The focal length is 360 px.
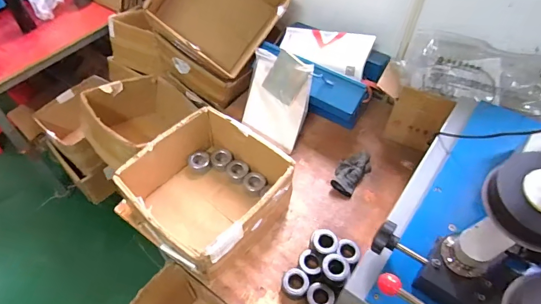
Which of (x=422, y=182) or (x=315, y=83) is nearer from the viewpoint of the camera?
(x=422, y=182)

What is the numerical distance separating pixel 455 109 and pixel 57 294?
1.61 metres

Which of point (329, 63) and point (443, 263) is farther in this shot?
point (329, 63)

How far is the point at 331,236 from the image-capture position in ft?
2.81

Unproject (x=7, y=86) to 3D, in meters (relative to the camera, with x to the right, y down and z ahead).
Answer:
(-0.956, -0.237, 1.251)

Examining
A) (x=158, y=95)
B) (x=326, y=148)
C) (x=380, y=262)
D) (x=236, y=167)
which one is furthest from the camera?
(x=158, y=95)

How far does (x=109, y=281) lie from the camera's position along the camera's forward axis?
1.46 metres

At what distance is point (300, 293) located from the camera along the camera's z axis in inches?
31.83

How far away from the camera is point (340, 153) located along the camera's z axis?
1137mm

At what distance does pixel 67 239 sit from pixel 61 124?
1.730 feet

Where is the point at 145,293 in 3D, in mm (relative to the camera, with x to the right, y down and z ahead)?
(-297, 336, 830)

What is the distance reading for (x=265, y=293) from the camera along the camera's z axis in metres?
0.84

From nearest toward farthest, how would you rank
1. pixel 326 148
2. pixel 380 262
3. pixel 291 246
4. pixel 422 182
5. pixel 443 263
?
pixel 443 263, pixel 380 262, pixel 422 182, pixel 291 246, pixel 326 148

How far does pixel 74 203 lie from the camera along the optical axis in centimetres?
168.5

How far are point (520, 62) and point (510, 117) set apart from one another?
0.507ft

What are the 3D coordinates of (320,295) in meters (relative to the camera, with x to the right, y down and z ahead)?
(0.113, 0.327, 0.812)

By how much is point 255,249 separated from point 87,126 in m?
0.82

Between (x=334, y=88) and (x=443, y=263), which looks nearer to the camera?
(x=443, y=263)

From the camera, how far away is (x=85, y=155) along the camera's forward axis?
1.28 m

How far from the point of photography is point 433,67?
94.5 cm

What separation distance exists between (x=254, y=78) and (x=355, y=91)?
0.969ft

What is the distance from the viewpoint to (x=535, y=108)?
920mm

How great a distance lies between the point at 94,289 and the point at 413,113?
4.553 ft
